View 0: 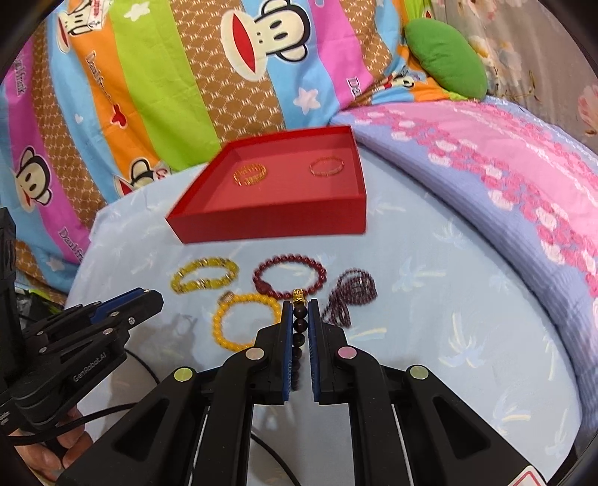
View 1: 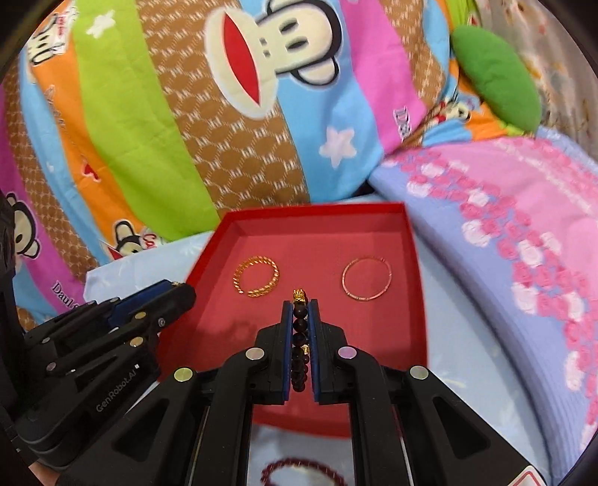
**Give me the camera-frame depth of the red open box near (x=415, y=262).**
The depth of the red open box near (x=415, y=262) is 7.7 in.

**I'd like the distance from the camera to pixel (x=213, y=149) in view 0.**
The camera sees pixel (x=213, y=149) in view 0 at a depth of 17.0 in.

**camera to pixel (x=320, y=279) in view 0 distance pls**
The depth of pixel (x=320, y=279) in view 0 is 8.3 in.

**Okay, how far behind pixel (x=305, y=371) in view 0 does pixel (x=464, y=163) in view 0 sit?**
The difference in camera distance, pixel (x=464, y=163) in view 0 minus pixel (x=305, y=371) in view 0, is 3.6 in.

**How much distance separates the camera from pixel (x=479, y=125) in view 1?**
Pixel (x=479, y=125) in view 1 has a depth from the camera of 13.3 in.

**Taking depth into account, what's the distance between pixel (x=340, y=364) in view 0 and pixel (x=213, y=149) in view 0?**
In the real scene, pixel (x=340, y=364) in view 0 and pixel (x=213, y=149) in view 0 are separated by 18.9 in, point to point.

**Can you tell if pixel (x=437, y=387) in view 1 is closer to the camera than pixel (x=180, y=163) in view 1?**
Yes.

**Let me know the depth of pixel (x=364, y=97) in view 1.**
Looking through the camera, pixel (x=364, y=97) in view 1 is about 11.1 in away.

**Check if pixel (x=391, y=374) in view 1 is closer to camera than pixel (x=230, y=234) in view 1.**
Yes.

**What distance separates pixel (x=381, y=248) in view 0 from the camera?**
In camera coordinates, pixel (x=381, y=248) in view 0 has a depth of 8.9 in.

